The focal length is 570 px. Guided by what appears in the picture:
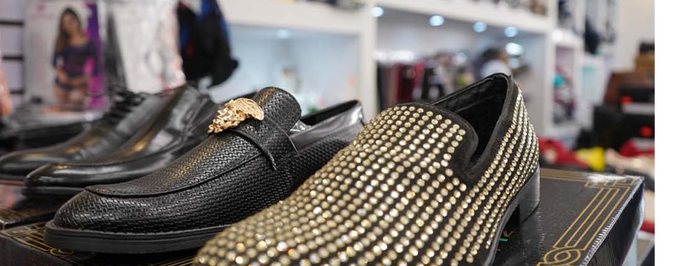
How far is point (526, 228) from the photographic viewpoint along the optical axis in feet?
1.58

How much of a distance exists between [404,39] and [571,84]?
1597mm

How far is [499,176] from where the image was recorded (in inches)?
16.2

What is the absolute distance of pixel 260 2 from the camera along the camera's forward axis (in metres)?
1.71

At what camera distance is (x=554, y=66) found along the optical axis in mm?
4179

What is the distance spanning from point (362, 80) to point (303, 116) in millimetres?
1617

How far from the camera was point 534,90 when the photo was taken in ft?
12.3

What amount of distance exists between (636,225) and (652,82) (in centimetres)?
264

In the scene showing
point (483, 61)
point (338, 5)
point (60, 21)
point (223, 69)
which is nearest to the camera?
point (60, 21)

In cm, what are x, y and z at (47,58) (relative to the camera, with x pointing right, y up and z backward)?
(-74, 18, -138)

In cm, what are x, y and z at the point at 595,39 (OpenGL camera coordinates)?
(199, 76, -471)

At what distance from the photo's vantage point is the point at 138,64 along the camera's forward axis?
4.69 ft

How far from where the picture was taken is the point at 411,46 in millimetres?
3316

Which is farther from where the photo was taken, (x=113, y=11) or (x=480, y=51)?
(x=480, y=51)

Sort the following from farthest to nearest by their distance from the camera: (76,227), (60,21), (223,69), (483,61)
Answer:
(483,61), (223,69), (60,21), (76,227)

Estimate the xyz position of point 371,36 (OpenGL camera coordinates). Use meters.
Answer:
(0.09, 0.37, -2.21)

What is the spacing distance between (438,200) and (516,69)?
3.63 metres

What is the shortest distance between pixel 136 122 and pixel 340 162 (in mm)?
486

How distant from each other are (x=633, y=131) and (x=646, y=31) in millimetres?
3579

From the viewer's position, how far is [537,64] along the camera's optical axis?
3.77 m

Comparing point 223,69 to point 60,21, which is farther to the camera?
point 223,69

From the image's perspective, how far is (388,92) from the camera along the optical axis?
2.71 meters

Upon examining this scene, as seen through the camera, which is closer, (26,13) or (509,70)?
(26,13)
